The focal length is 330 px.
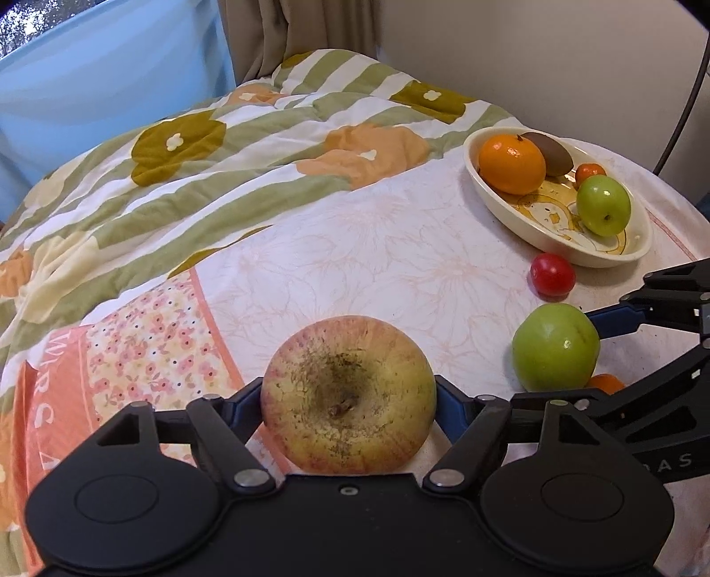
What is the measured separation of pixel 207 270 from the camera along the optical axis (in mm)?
235

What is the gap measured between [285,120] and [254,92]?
0.371 m

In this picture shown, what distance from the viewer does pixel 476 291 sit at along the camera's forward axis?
0.688 feet

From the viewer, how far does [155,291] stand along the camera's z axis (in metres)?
0.226

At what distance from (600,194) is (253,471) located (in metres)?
0.300

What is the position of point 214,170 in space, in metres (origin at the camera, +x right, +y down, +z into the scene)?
(-0.283, -0.290, 0.612)

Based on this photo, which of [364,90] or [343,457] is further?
[364,90]

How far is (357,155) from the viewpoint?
62.4 centimetres

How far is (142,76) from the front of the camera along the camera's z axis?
0.818 meters

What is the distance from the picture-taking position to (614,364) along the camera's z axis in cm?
17.3

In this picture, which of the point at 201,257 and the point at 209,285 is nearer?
the point at 209,285

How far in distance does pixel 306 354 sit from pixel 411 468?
8.4cm

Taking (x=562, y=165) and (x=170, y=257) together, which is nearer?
(x=562, y=165)

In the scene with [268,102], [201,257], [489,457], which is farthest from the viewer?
[268,102]

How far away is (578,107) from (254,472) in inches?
43.11

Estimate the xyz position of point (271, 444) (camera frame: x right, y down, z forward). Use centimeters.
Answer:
(-4.1, 7.1, 16.0)

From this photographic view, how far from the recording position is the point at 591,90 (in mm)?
575

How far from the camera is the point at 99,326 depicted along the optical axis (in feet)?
0.685

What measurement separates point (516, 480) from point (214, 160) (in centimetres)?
74.4

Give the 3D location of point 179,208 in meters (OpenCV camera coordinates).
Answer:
(-0.326, -0.192, 0.557)

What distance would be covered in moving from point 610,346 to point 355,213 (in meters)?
0.223

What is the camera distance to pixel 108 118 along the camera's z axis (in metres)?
0.831

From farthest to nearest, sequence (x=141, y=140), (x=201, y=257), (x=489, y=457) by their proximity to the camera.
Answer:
1. (x=141, y=140)
2. (x=201, y=257)
3. (x=489, y=457)
